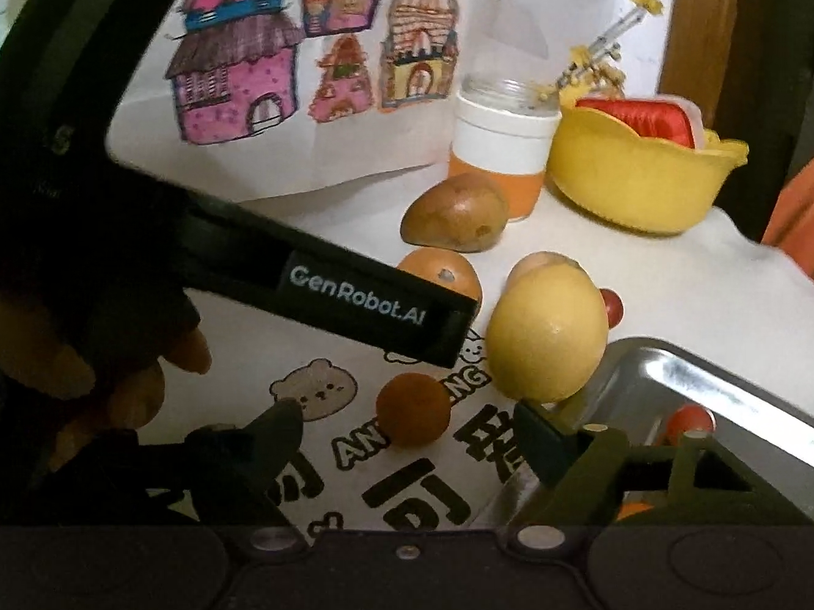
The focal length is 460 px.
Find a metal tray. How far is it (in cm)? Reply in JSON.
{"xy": [641, 381], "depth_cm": 21.9}
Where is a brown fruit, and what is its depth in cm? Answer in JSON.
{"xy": [462, 213], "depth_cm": 28.7}
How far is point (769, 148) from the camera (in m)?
0.508
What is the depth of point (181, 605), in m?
0.039
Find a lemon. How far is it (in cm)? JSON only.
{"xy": [547, 329], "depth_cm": 18.2}
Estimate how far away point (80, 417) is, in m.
0.108
